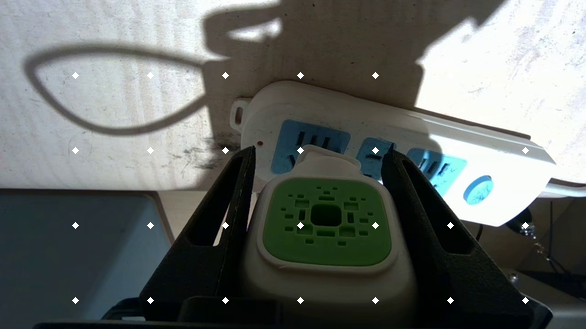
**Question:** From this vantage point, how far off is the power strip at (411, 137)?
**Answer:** Close to 15 centimeters.

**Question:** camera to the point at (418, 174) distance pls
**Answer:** 11 centimeters or so.

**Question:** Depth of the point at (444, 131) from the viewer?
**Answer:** I'd estimate 15 centimeters.

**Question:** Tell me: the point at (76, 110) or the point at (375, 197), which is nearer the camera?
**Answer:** The point at (375, 197) is the nearer one.

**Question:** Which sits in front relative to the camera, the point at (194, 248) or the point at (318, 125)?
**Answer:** The point at (194, 248) is in front.

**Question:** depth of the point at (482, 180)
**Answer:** Around 16 centimeters.

